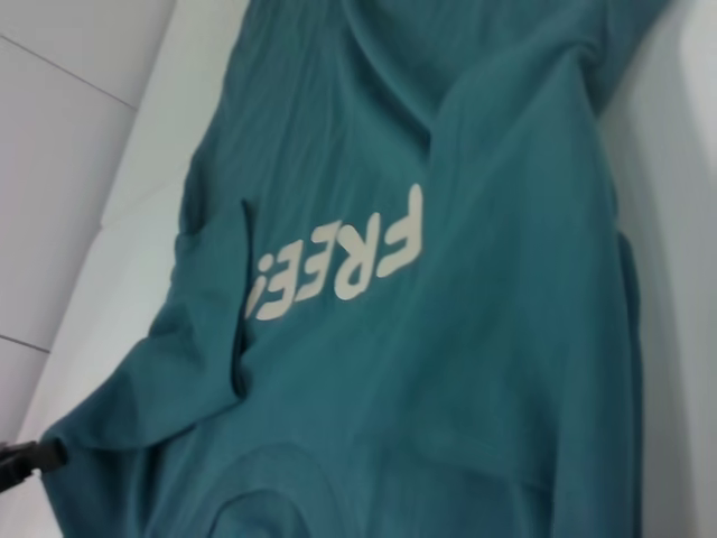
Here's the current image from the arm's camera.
Which is closer to where the photo was taken from, point (484, 276) or point (299, 336)?
(a) point (299, 336) (b) point (484, 276)
-> (b) point (484, 276)
Point (64, 305) vs point (445, 474), which is nearer the lens?
(a) point (445, 474) (b) point (64, 305)
-> (a) point (445, 474)
how far is point (484, 276) from the shirt seen at (482, 336) in real life
(a) 1.3 centimetres (b) 2.5 centimetres
-> (b) 2.5 centimetres
Between point (445, 474) and point (486, 253), how far is it?
(a) 4.6 centimetres (b) 8.8 centimetres (c) 2.4 centimetres
-> (b) 8.8 centimetres
Distance of the shirt seen at (482, 336) from the lens?
(a) 13.3 centimetres (b) 18.8 centimetres (c) 9.4 centimetres (d) 26.6 centimetres
-> (d) 26.6 centimetres
How far is point (421, 503) from point (299, 336)?
(a) 9.7 centimetres (b) 15.4 centimetres
-> (b) 15.4 centimetres
How much distance lies between point (489, 291) and point (64, 305), point to point?
(a) 367.8 centimetres (b) 173.9 centimetres (c) 777.7 centimetres (d) 82.2 centimetres
-> (d) 82.2 centimetres
In this image, is point (489, 291) over 19 centimetres away from the camera?
(a) Yes (b) No
-> (a) Yes
